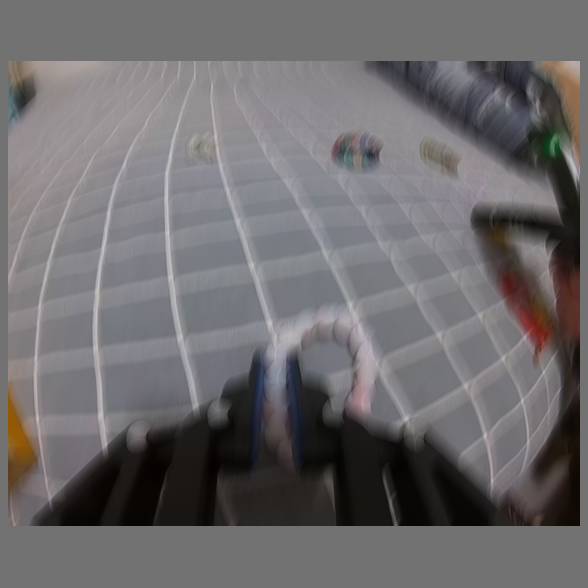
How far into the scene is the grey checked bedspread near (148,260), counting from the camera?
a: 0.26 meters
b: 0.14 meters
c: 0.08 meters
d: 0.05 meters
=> b
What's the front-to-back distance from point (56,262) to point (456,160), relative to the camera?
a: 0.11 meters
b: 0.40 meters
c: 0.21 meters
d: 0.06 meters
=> c
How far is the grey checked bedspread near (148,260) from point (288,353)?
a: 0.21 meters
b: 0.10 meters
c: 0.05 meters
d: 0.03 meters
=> b
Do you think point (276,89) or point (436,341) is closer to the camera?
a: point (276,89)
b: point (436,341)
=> b
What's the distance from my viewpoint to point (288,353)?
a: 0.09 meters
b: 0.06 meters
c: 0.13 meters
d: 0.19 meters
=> c
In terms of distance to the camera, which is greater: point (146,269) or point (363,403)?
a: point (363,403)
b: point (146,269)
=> b
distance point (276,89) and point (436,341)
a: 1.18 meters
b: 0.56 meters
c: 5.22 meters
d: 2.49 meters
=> b
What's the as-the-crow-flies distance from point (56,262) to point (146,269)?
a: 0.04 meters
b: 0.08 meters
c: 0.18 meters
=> b
